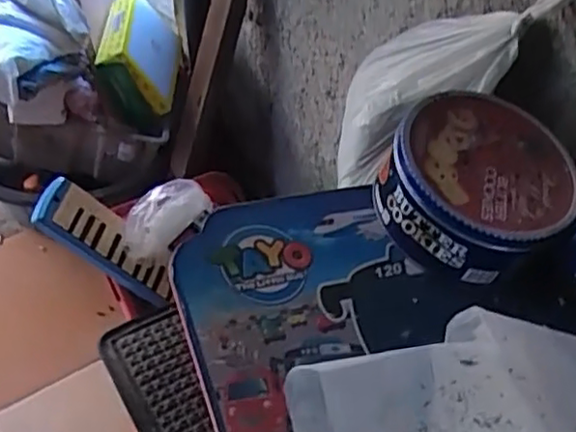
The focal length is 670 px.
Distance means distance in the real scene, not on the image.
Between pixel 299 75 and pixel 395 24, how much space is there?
1.052 feet

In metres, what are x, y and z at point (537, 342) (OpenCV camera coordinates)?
(0.203, 0.103, 0.537)

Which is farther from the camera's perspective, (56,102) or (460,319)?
(56,102)

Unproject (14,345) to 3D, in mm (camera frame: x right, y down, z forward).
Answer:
(-605, 287, 1507)

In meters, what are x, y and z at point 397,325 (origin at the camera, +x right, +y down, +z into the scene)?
(0.105, 0.105, 0.639)

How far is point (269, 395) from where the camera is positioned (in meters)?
0.559

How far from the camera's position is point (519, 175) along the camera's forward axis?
0.677 metres

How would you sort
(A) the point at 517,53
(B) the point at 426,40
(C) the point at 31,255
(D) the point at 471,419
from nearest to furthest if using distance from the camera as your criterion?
(D) the point at 471,419 → (A) the point at 517,53 → (B) the point at 426,40 → (C) the point at 31,255

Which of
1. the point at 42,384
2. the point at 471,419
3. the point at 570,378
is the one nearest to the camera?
the point at 471,419

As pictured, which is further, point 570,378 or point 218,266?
point 218,266

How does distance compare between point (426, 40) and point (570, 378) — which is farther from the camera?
point (426, 40)

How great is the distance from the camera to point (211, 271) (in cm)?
62.0

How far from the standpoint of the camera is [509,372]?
1.584ft

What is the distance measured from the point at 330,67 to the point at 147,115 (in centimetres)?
48.1

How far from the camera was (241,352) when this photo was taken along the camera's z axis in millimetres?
579

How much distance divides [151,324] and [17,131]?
0.832 meters

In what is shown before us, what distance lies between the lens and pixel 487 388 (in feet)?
1.512

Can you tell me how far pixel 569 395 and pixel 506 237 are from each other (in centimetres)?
15.5

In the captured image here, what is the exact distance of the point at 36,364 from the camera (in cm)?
147.0

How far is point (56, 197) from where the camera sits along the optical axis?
1147 millimetres

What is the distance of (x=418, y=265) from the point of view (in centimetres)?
67.0

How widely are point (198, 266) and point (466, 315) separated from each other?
9.51 inches

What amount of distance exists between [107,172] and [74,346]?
0.394 metres
